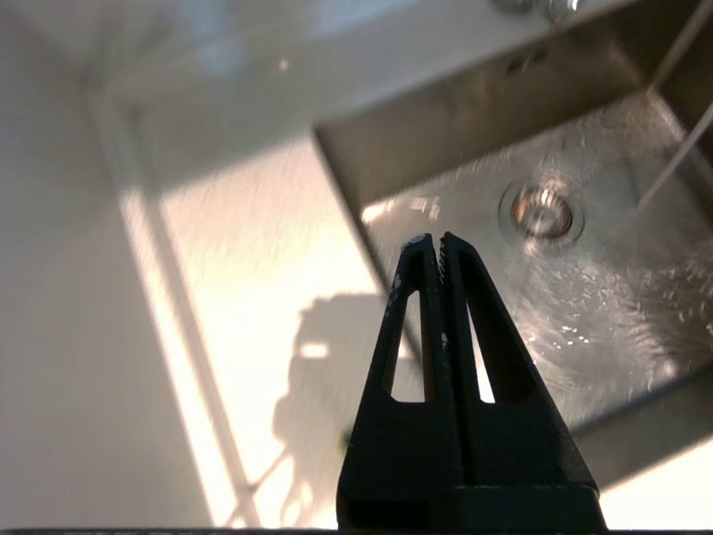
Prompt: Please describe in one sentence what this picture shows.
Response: A black two-fingered gripper is held above a light countertop beside a metal sink with a round drain, with bright light and shadows falling across the counter.

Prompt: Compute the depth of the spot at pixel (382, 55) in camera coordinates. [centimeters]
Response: ~44.0 centimetres

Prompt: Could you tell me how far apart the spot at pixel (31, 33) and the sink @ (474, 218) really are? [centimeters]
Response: ~50.8 centimetres

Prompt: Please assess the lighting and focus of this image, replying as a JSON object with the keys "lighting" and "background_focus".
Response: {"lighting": "strong, uneven light with bright patches and distinct shadows", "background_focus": "blurry"}

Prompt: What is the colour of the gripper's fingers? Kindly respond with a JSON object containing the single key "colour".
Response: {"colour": "black"}

